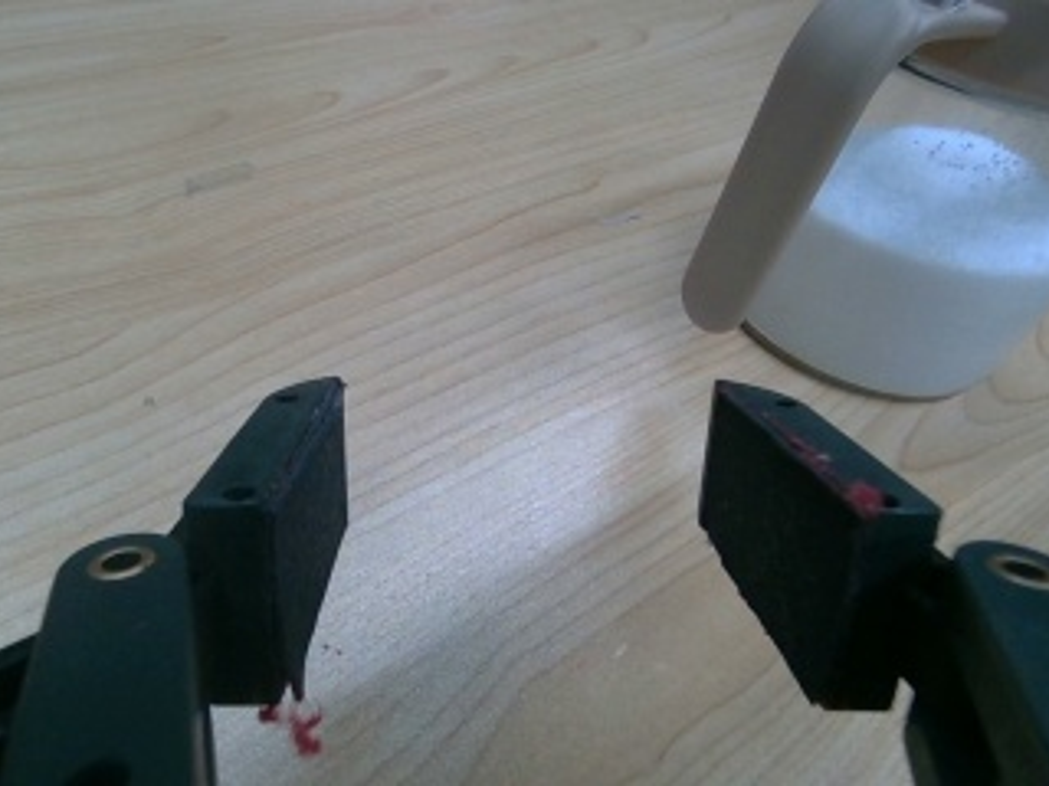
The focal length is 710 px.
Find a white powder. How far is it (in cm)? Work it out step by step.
Position in the image: (939, 250)
Endpoints: (857, 386), (1002, 144)
Size in pixels = √((1002 - 857)² + (386 - 144)²) = 282 px
Real size ≈ 6.3 cm
Distance = focal length × real size / size in pixels = 710 × 6.3 / 282 = 15.9 cm
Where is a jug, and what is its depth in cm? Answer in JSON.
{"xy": [942, 171], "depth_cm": 14.3}
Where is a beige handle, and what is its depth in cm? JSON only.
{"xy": [857, 37], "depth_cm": 11.8}
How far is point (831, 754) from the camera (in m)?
0.12
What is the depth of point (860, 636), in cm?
7.0
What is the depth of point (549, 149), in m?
0.25
